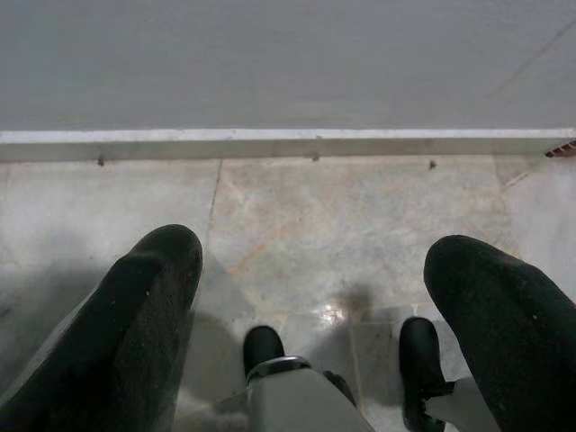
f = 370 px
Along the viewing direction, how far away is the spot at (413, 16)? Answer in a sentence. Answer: The distance from the camera to the spot at (413, 16) is 36.2 centimetres.
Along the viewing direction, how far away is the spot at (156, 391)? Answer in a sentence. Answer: The distance from the camera to the spot at (156, 391) is 7.3 centimetres.
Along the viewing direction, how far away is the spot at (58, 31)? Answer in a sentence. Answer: The distance from the camera to the spot at (58, 31) is 34.7 centimetres.
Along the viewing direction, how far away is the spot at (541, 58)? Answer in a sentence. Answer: The distance from the camera to the spot at (541, 58) is 44.7 centimetres.
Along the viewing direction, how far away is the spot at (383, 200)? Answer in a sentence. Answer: The distance from the camera to the spot at (383, 200) is 70.0 centimetres.
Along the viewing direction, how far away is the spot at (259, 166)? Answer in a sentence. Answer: The distance from the camera to the spot at (259, 166) is 67.6 centimetres.
